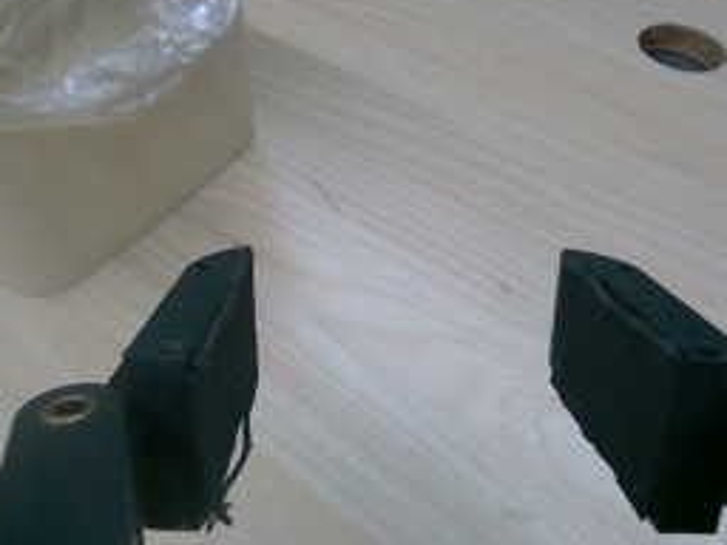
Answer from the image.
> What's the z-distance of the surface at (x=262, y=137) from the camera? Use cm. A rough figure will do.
31 cm.
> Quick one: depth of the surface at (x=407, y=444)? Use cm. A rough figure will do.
21 cm.
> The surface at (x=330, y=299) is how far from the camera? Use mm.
249 mm.
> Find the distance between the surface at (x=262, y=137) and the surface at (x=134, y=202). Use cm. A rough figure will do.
8 cm.
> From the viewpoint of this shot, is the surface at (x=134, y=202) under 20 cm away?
No.
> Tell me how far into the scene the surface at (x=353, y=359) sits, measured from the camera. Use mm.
233 mm.
